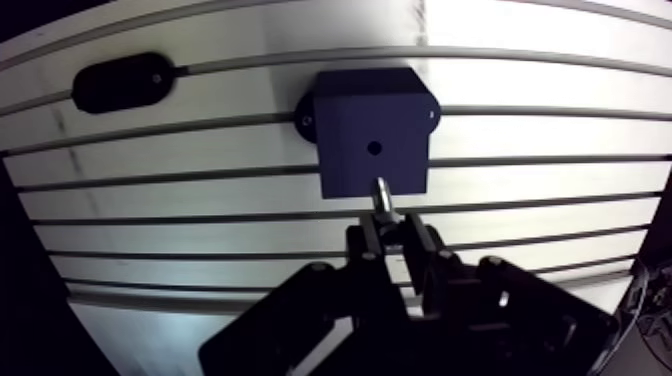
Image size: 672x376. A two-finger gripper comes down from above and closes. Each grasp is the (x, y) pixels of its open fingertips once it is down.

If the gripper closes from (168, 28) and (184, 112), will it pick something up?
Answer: No

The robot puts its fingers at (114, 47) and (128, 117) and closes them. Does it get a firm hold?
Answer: Yes

